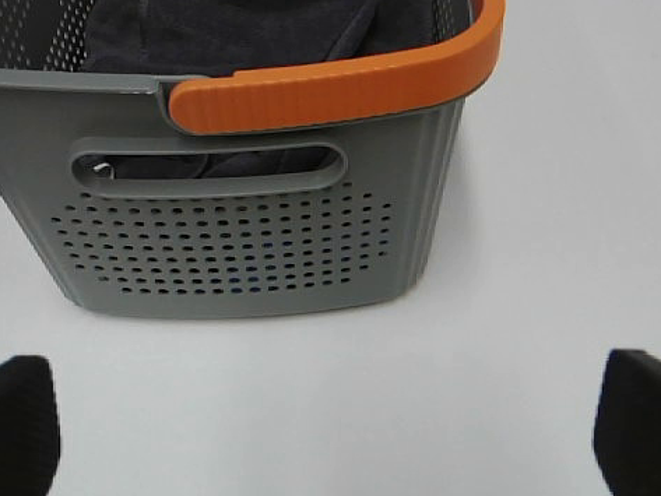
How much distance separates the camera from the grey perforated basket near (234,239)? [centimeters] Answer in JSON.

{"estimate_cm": 34.5}

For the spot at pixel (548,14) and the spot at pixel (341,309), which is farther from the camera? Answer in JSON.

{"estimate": "spot at pixel (548,14)"}

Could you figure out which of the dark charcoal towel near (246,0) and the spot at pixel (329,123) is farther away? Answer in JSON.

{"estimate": "dark charcoal towel near (246,0)"}

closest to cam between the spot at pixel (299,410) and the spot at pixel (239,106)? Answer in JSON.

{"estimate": "spot at pixel (239,106)"}

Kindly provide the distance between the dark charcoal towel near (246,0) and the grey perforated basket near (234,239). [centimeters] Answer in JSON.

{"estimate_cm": 17.6}

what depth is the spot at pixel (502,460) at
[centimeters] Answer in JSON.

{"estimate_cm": 36.4}

